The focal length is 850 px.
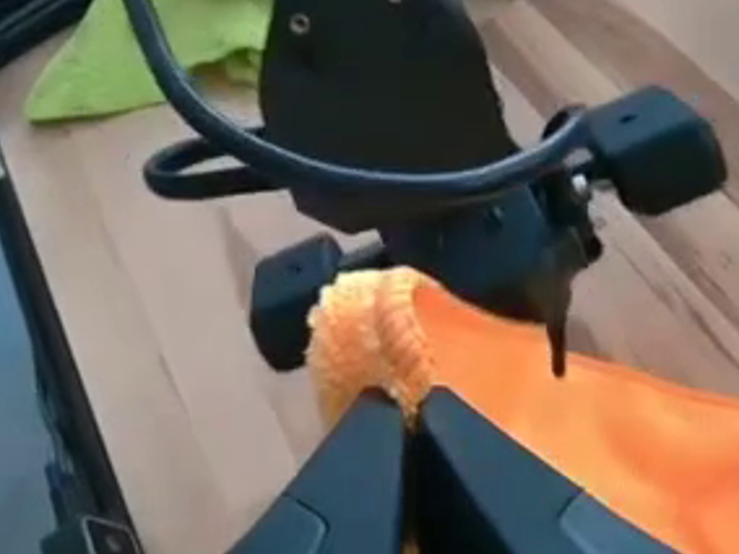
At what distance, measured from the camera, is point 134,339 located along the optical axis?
0.505m

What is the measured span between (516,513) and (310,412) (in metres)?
0.390

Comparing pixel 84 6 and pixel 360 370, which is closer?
pixel 360 370

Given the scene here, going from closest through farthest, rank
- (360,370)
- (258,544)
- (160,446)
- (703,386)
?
1. (258,544)
2. (360,370)
3. (703,386)
4. (160,446)

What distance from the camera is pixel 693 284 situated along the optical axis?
0.438 metres

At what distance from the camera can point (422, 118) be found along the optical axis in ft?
0.803

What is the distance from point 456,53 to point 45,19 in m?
0.523

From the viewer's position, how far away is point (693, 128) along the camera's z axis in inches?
10.54

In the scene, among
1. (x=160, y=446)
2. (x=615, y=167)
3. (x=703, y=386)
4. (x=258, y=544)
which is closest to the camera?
(x=258, y=544)

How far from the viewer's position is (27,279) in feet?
1.804

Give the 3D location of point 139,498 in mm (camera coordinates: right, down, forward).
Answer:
(-127, 121, 454)

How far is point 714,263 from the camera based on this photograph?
44.1 cm

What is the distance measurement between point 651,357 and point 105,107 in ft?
1.338

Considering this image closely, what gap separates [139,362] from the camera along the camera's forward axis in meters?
0.498

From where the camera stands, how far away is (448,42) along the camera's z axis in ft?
0.765

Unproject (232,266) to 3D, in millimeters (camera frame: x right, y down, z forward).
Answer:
(-85, -6, 515)

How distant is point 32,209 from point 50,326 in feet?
0.331

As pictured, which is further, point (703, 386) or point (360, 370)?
point (703, 386)

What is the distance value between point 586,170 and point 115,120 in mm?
414

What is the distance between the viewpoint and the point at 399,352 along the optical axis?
112 millimetres

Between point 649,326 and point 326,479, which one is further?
point 649,326

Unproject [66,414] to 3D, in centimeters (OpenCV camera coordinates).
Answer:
(-18.1, 8.2, 49.1)

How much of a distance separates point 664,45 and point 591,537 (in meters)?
0.502
